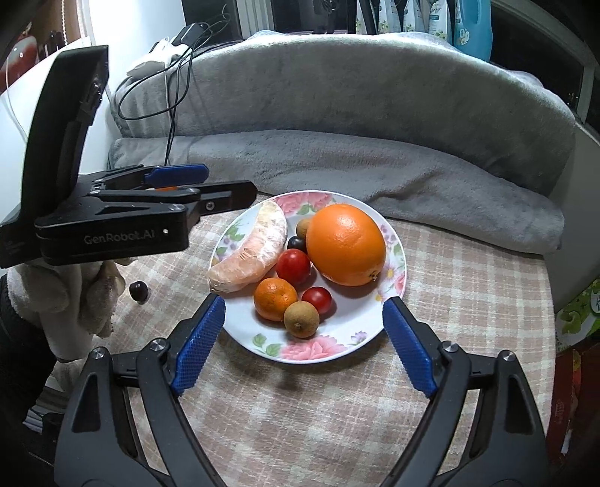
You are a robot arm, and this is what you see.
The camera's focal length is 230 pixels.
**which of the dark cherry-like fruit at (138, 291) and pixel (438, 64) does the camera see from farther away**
dark cherry-like fruit at (138, 291)

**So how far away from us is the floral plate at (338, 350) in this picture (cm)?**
14.8

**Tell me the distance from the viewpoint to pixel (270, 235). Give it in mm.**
223

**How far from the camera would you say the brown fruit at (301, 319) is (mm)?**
159

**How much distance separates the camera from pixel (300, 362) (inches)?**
5.6

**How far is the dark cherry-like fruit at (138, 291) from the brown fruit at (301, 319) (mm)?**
195

